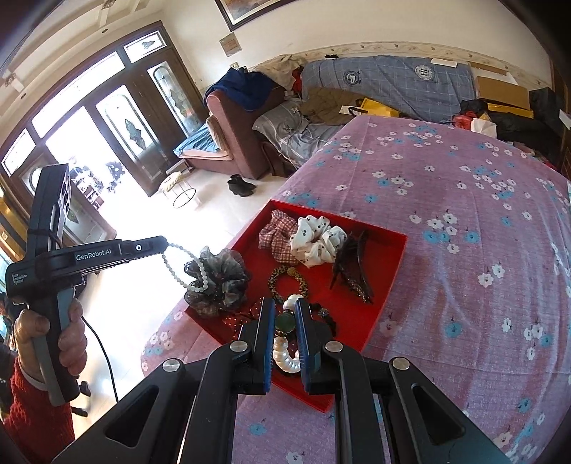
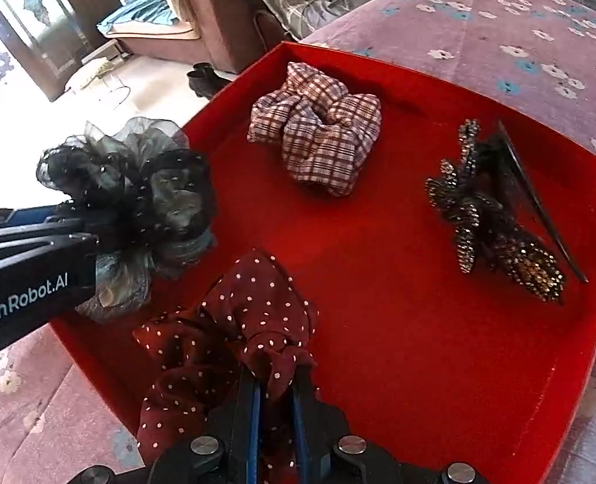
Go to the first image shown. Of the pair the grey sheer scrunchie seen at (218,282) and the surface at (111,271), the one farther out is the surface at (111,271).
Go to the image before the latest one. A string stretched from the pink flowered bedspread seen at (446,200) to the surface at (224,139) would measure 72.4 in.
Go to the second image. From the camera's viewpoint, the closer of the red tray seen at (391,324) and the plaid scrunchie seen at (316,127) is the red tray.
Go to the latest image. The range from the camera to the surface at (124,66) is 92.6 in.
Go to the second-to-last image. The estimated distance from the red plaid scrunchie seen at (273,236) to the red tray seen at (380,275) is 6.5 in.
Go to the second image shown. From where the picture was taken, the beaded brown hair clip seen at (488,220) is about 5.3 in away.
